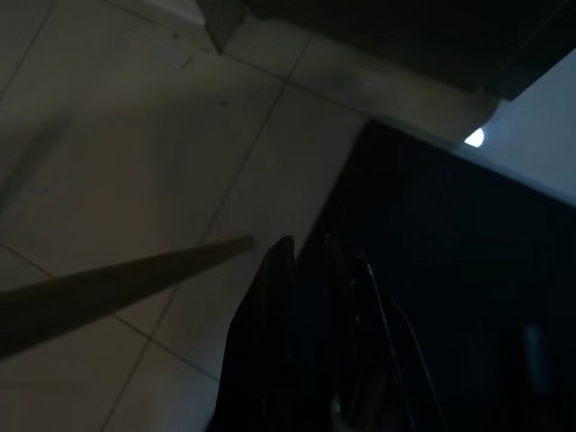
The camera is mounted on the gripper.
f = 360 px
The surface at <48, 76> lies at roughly 884 mm from the camera.
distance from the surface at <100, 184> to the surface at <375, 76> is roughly 677 mm
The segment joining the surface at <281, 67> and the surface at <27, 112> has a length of 633 mm.
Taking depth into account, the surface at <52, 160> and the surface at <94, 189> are 134 mm apart.
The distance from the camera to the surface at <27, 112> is 879 mm.
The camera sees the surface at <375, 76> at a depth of 802 mm.
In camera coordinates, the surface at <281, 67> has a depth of 825 mm.
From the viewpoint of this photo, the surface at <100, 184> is 835 mm away.
